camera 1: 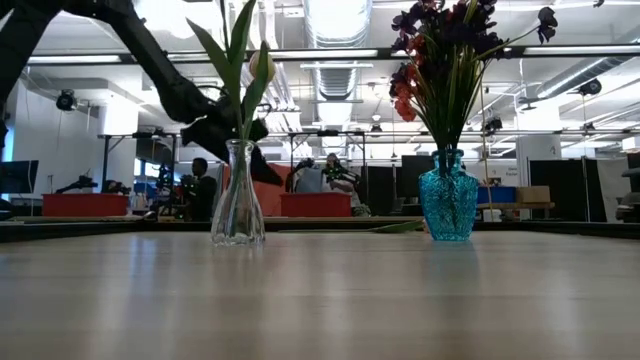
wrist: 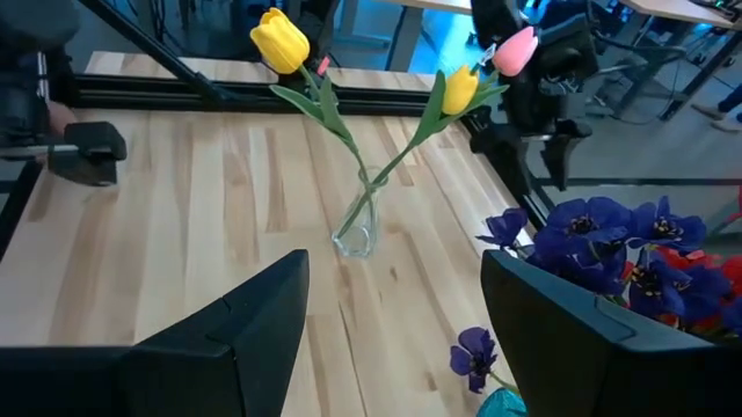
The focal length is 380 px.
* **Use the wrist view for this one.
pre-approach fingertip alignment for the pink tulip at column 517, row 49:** Right by 13.6 centimetres / up by 6.9 centimetres.
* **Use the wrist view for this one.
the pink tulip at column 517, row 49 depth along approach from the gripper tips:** 30.5 centimetres.
